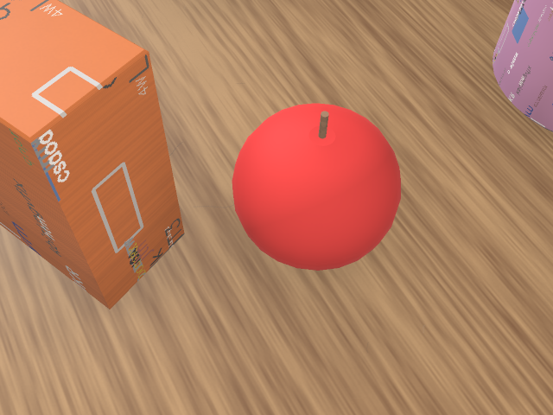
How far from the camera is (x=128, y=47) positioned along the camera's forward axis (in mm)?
164

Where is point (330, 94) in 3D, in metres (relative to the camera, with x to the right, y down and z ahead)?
(0.025, -0.053, 0.286)

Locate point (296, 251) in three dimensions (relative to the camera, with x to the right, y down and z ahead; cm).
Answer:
(0.7, 1.4, 20.2)

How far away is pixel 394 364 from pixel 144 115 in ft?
0.389

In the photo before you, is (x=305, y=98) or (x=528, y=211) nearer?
(x=528, y=211)

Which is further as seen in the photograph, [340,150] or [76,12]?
[340,150]

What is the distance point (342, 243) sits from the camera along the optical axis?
0.654 feet

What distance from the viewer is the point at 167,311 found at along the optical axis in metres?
0.223

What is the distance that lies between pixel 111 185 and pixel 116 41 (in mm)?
42

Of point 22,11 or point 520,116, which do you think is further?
point 520,116

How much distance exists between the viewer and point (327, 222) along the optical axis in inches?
7.64

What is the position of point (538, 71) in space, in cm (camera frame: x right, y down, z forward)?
(10.9, -5.7, 25.6)

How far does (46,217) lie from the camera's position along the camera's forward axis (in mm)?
186

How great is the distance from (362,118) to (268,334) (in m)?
0.083

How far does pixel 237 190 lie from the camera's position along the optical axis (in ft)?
0.687

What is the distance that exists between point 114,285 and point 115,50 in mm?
88

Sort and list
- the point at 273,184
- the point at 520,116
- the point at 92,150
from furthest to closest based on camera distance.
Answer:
the point at 520,116, the point at 273,184, the point at 92,150

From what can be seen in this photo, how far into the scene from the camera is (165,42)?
0.999 ft

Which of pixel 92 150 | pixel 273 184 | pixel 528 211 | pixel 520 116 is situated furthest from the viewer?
pixel 520 116

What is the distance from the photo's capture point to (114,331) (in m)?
0.218

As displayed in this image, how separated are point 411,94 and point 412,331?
119mm

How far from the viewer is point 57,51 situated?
0.535ft

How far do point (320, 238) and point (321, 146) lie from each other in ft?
0.096
